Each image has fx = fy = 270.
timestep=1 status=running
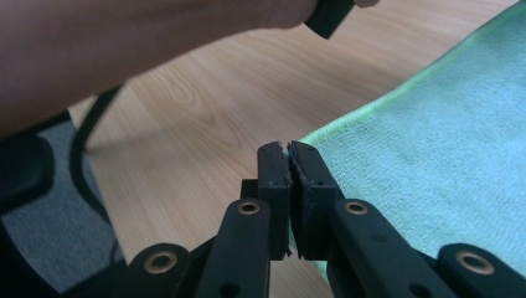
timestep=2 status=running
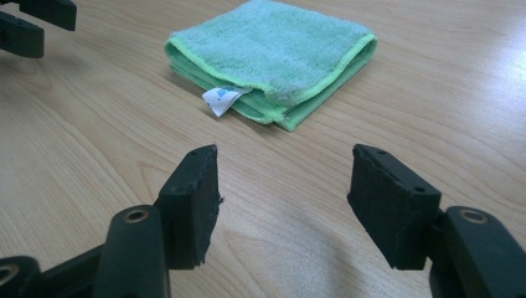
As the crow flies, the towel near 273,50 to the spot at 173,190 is 17 centimeters.
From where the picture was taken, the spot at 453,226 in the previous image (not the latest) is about 14 centimeters away.
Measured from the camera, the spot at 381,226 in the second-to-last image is 6 centimeters away.
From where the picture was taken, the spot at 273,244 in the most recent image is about 12 centimeters away.
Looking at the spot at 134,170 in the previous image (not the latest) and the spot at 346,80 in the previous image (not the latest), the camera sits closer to the spot at 134,170 in the previous image (not the latest).
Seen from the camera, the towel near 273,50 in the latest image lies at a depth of 21 centimeters.
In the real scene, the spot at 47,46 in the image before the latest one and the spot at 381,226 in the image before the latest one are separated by 16 centimeters, point to point.
